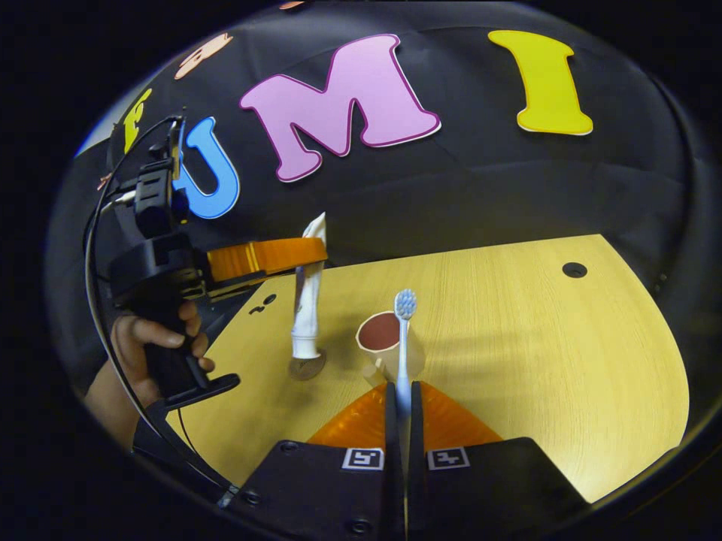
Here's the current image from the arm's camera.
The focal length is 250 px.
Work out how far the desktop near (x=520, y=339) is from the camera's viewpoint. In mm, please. 286 mm.
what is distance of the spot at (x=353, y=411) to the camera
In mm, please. 96 mm.
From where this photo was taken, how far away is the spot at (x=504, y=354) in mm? 280 mm.
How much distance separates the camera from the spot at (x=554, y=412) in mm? 166 mm.
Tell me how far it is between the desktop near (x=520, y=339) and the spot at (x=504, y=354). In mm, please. 38 mm.
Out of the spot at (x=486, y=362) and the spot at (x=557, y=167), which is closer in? The spot at (x=486, y=362).
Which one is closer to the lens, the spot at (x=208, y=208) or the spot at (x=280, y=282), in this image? The spot at (x=208, y=208).
